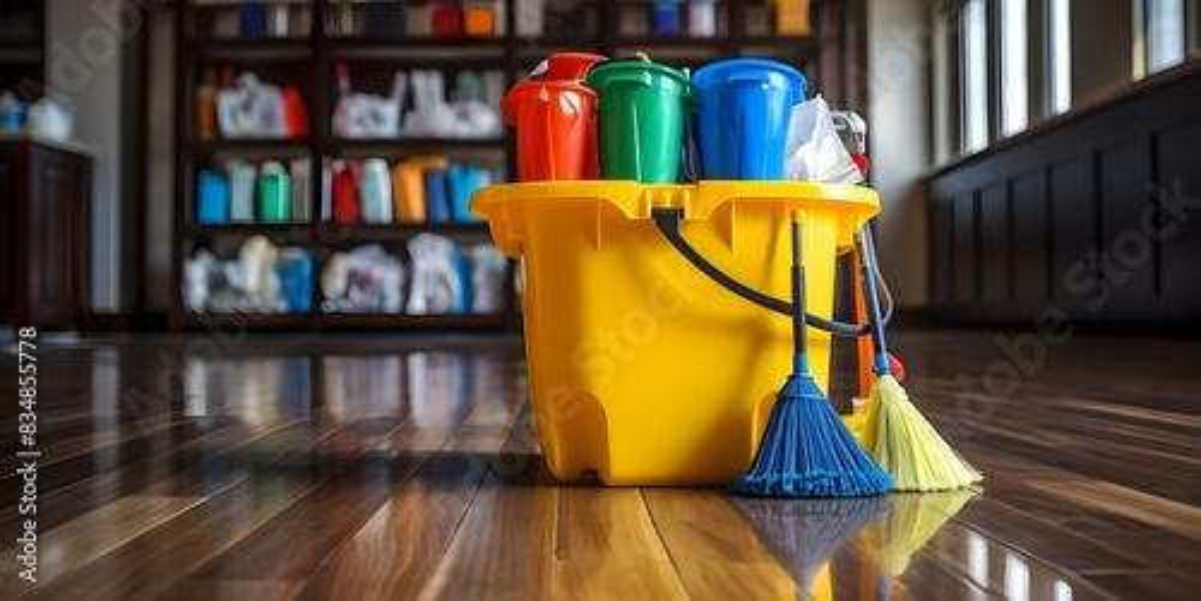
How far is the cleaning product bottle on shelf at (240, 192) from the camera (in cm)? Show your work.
Edges: (241, 161), (241, 223)
True size ≈ 30.0 cm
Size in pixels = 223 - 161 = 62 px
Focal length ≈ 1200 px
Depth = focal length * true size / size in pixels = 1200 * 30.0 / 62 = 580.6 cm
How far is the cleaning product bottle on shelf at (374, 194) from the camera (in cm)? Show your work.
Edges: (374, 158), (376, 223)
True size ≈ 31.5 cm
Size in pixels = sqrt((376 - 374)^2 + (223 - 158)^2) = 65 px
Depth = focal length * true size / size in pixels = 1200 * 31.5 / 65 = 581.5 cm
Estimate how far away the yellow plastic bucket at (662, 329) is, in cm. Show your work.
Edges: (470, 204), (881, 206)
True size ≈ 38.3 cm
Size in pixels = sqrt((881 - 470)^2 + (206 - 204)^2) = 411 px
Depth = focal length * true size / size in pixels = 1200 * 38.3 / 411 = 111.8 cm
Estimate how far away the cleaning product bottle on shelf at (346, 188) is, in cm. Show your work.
Edges: (345, 160), (347, 224)
True size ≈ 30.8 cm
Size in pixels = sqrt((347 - 345)^2 + (224 - 160)^2) = 64 px
Depth = focal length * true size / size in pixels = 1200 * 30.8 / 64 = 577.5 cm
